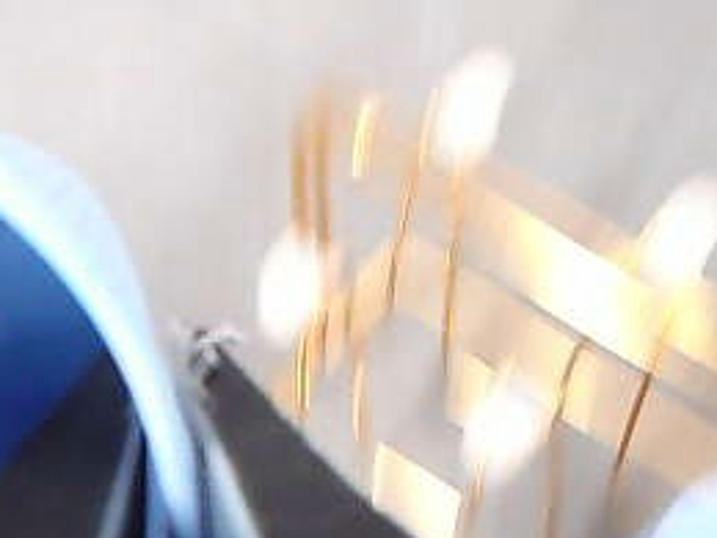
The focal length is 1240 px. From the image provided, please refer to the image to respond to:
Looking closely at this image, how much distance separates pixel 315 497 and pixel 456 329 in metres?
0.467

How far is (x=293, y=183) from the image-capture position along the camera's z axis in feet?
1.972

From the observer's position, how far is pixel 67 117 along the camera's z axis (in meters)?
0.618

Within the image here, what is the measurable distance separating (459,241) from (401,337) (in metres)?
0.056

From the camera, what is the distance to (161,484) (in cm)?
10.8

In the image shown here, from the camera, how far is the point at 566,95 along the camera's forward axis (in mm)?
633

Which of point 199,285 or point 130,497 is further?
point 199,285

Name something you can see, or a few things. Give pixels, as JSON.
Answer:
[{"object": "rack", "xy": [569, 299]}]

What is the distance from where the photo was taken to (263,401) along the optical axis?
0.379ft

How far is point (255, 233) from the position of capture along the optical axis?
1.926 ft

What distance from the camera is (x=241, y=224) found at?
1.930 ft

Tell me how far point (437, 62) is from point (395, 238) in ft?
0.362

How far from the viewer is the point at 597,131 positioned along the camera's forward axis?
2.042 ft

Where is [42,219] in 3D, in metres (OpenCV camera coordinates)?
(-0.027, -0.004, 0.106)

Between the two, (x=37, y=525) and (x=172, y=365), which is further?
(x=172, y=365)

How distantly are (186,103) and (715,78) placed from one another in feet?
0.859

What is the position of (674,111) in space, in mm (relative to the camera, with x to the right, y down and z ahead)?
(152, -78, 629)
